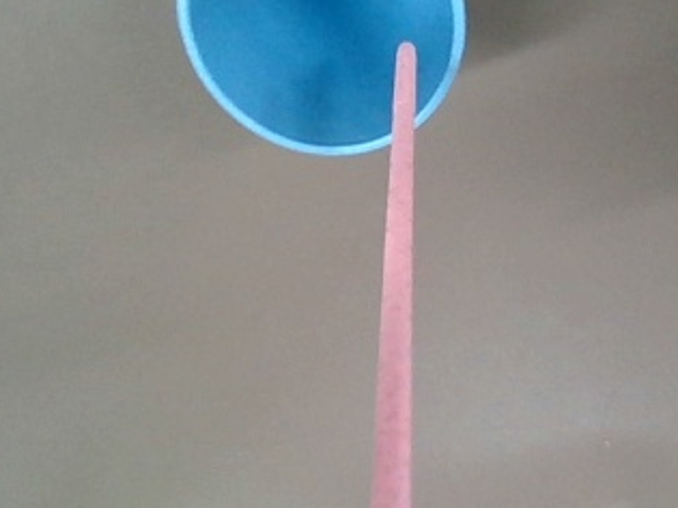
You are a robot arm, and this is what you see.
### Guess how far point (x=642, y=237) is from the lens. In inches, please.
15

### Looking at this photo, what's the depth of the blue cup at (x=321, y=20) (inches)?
12

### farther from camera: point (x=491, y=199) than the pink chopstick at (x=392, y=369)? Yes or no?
yes

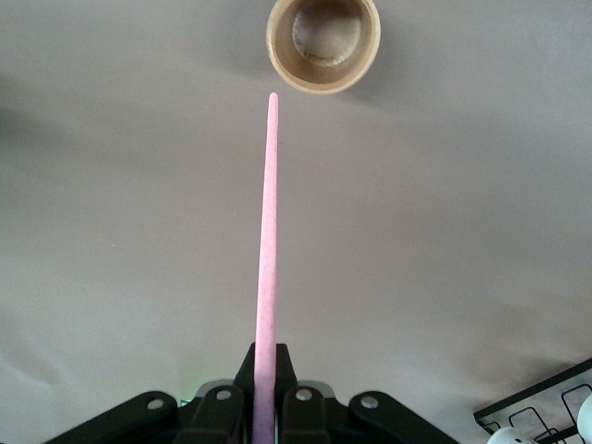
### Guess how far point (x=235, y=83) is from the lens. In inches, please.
17

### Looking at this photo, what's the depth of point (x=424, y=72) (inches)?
16

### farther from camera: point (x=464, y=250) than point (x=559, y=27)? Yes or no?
yes

